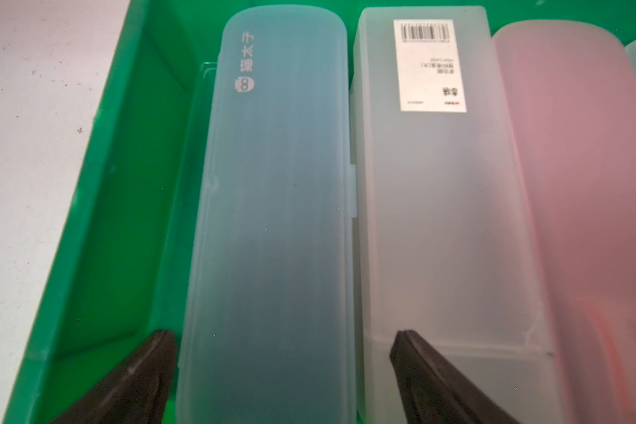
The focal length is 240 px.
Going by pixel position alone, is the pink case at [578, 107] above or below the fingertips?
above
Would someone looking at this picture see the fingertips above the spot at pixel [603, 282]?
no
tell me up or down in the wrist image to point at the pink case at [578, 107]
up
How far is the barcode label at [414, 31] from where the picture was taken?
0.14 m
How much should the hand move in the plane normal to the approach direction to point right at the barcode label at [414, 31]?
0.07 m right / 0.11 m up
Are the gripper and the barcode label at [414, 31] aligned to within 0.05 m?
no
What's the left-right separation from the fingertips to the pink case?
0.16 m right
